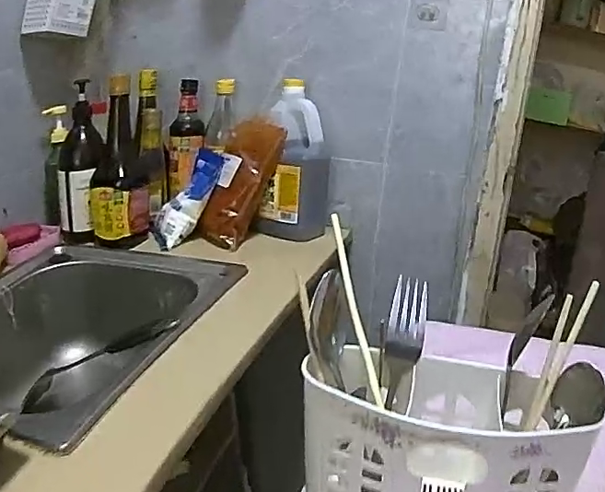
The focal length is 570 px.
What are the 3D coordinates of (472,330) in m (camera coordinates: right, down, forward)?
(0.202, 0.100, 0.648)

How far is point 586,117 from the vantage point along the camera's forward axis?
1.92m

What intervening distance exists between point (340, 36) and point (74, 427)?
707 mm

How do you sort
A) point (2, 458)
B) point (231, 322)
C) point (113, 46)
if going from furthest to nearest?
1. point (113, 46)
2. point (231, 322)
3. point (2, 458)

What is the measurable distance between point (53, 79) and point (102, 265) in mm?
365

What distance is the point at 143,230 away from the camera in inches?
35.49

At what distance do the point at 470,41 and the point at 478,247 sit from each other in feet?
1.14

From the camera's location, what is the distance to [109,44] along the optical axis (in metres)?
1.02

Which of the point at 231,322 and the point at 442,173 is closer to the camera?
the point at 231,322

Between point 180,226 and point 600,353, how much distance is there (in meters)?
0.64

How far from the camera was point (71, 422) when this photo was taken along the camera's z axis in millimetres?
465

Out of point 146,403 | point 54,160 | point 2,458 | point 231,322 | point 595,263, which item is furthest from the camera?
point 595,263

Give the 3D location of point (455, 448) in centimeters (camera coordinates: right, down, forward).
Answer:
(8.2, 11.1, 29.0)

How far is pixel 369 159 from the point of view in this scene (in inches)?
37.05

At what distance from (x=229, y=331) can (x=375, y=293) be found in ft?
1.41

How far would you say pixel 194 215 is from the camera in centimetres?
89.2

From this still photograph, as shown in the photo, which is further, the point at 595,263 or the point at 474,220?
the point at 595,263

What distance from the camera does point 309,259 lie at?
2.786 feet

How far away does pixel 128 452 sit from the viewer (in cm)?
43.7

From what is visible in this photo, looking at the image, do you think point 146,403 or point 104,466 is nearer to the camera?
point 104,466

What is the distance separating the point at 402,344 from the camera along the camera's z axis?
1.173 feet

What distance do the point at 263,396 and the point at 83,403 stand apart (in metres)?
0.68

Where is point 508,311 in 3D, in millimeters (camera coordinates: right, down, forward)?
(688, 215, 1800)
